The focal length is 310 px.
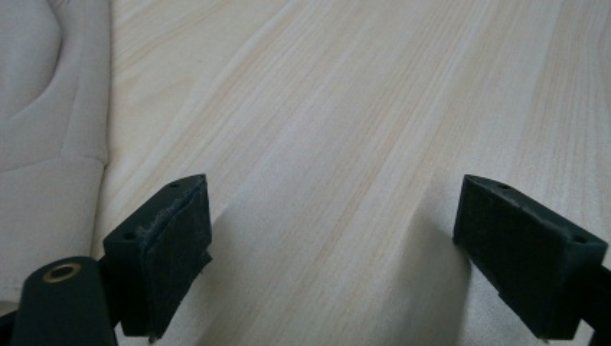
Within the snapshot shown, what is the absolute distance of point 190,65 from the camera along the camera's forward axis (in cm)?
14.3

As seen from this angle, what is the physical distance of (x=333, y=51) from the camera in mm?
148

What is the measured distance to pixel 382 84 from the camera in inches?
5.45

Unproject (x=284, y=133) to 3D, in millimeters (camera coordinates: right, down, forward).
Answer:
(-9, -16, 126)

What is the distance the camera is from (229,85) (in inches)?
5.41

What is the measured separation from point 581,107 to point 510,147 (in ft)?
0.14

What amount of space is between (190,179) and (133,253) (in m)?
0.03

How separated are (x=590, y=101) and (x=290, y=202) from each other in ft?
0.45

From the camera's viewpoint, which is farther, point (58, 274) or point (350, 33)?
point (350, 33)

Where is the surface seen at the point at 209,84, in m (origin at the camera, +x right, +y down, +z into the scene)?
(-0.042, -0.039, 0.138)

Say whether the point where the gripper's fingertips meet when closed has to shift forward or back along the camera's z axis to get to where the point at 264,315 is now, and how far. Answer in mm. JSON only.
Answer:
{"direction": "back", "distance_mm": 18}

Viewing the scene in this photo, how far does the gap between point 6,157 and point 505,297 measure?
16.9 cm

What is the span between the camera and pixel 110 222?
0.357 feet

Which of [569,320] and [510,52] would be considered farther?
[510,52]

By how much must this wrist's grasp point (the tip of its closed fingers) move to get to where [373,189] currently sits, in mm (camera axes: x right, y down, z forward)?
(16, -1, 2)

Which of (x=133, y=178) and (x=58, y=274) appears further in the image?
(x=133, y=178)

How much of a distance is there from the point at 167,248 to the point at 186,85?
0.09 meters

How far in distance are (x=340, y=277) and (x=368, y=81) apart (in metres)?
0.09

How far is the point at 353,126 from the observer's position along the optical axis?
0.13 metres

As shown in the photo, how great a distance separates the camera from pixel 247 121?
0.422 ft

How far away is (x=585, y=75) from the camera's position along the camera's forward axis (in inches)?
5.55

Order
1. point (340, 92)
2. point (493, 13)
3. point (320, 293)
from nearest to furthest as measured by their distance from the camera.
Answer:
point (320, 293) → point (340, 92) → point (493, 13)

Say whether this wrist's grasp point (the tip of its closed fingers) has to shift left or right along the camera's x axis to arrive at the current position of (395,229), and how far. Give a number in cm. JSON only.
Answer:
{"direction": "right", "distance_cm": 2.2}

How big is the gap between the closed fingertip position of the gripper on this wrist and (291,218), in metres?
0.02

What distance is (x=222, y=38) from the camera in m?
0.15

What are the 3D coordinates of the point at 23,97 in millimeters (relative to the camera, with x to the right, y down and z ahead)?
(-118, -32, 130)

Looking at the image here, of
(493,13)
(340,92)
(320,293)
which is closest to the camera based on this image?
(320,293)
